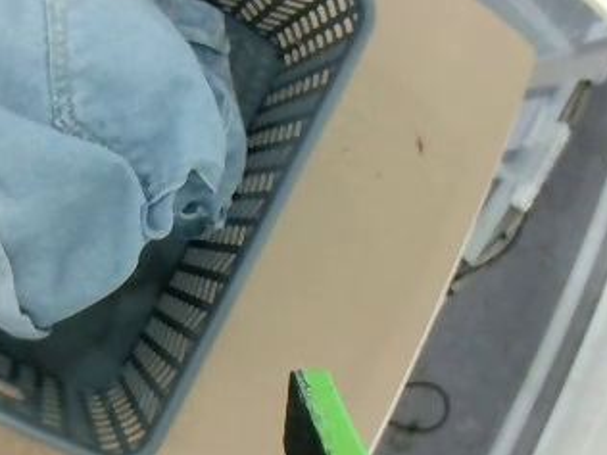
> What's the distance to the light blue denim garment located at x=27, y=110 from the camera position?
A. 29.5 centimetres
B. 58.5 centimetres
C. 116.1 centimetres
A. 29.5 centimetres
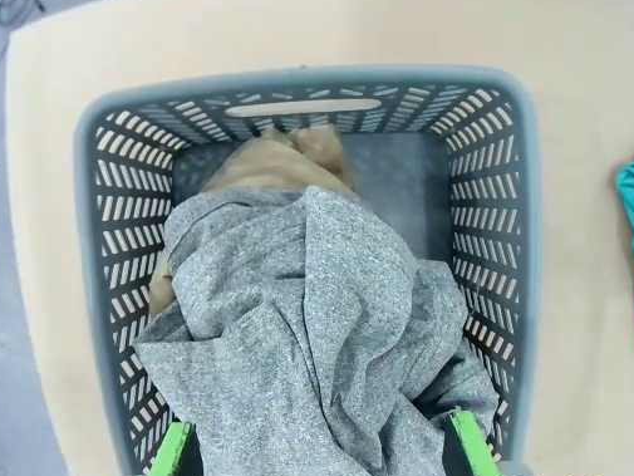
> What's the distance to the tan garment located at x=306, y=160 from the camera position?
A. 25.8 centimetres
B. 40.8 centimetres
A. 25.8 centimetres
